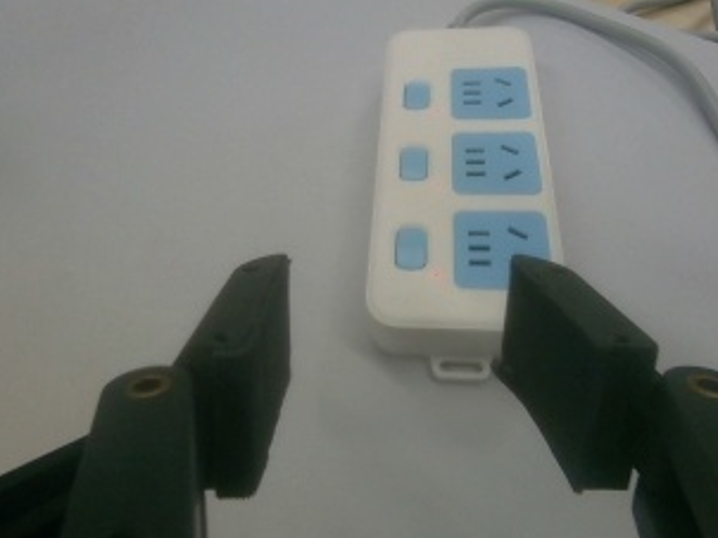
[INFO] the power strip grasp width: 7.0 cm
